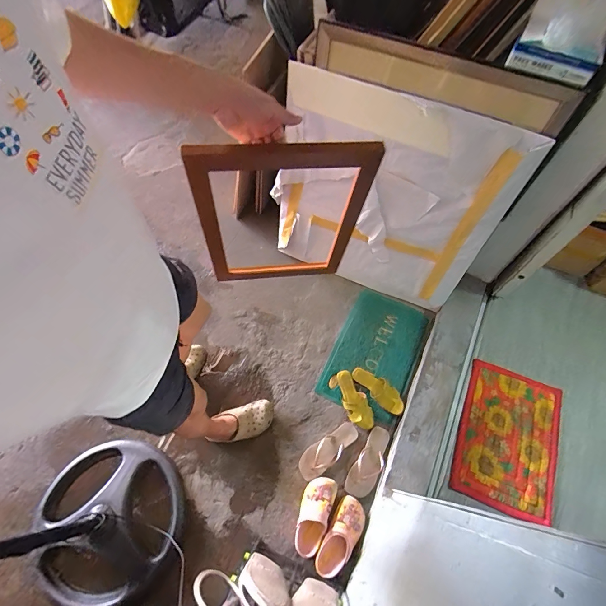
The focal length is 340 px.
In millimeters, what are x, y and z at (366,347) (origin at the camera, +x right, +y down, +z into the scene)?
(256, 176, 1364)

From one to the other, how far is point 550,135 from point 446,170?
0.254 metres

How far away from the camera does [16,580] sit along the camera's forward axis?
1.070 metres

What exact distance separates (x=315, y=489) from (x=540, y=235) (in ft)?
3.800

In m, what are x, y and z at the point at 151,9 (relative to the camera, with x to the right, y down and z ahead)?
(-0.947, -1.827, 2.124)

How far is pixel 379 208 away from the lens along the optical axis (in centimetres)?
118.0

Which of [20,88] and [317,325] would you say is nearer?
[20,88]

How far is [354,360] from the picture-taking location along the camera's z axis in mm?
1346

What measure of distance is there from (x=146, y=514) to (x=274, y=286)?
0.955 meters

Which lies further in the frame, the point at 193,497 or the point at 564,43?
the point at 193,497

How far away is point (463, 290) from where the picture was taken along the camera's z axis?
4.601 feet

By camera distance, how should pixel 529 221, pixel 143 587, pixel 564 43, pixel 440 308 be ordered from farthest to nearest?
pixel 440 308, pixel 529 221, pixel 143 587, pixel 564 43

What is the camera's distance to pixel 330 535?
106.5cm

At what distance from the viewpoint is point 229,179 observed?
5.128 feet

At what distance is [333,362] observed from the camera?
4.429ft

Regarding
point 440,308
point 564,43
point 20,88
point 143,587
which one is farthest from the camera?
point 440,308

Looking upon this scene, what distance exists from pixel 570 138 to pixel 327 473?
1.200 meters

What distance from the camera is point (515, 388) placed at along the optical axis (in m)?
1.308

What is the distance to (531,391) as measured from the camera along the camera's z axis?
130.0cm

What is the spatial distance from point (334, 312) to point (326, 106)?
755mm

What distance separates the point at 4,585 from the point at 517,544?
1.499 metres

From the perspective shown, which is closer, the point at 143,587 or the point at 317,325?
the point at 143,587

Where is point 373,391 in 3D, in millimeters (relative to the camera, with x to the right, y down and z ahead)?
(266, 332, 1283)
